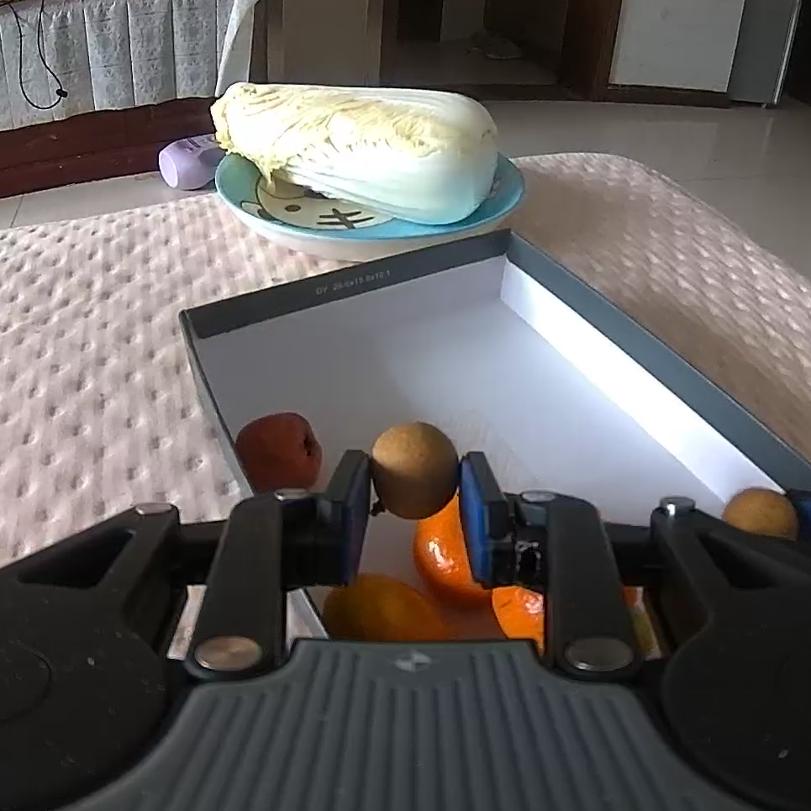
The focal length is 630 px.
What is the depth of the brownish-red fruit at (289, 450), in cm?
23.4
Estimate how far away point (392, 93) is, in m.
0.383
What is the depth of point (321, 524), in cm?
10.5
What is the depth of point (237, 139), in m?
0.409
